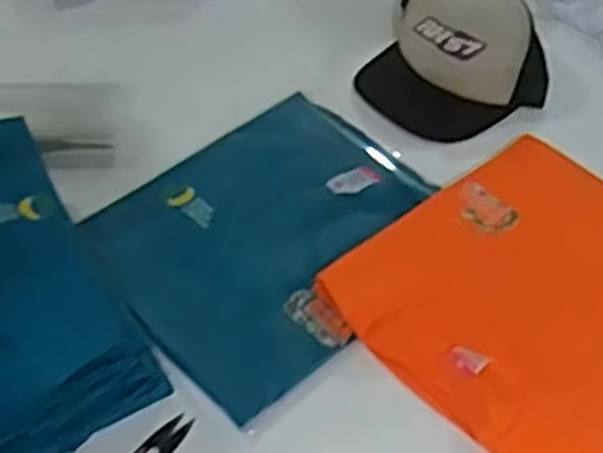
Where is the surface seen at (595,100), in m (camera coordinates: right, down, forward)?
(0.335, -0.144, 1.007)

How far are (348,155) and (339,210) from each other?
74 millimetres

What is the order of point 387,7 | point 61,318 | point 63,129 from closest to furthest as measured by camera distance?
point 61,318, point 63,129, point 387,7

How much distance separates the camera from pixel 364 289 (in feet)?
2.663

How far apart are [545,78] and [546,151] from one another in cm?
11.2

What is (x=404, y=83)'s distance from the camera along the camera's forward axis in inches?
39.71

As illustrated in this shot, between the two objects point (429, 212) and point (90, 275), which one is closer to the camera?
point (90, 275)

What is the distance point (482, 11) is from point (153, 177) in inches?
15.76

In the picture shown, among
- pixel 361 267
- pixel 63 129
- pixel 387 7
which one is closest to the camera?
pixel 361 267

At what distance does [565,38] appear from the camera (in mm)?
1068

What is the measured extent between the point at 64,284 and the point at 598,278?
482 mm

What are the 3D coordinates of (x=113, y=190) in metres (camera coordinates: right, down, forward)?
(-0.187, -0.036, 0.910)

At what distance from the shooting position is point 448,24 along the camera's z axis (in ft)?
3.268

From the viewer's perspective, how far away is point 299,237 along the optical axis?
86.8 centimetres

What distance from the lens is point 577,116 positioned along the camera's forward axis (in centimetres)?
99.2

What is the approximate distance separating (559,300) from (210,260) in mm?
329

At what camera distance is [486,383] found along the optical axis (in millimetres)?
757

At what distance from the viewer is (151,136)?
3.123 ft

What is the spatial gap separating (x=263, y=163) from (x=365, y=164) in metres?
0.105

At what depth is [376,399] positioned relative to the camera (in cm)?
75.2

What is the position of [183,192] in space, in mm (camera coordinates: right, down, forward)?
(-118, -34, 907)

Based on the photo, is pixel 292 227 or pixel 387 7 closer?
pixel 292 227
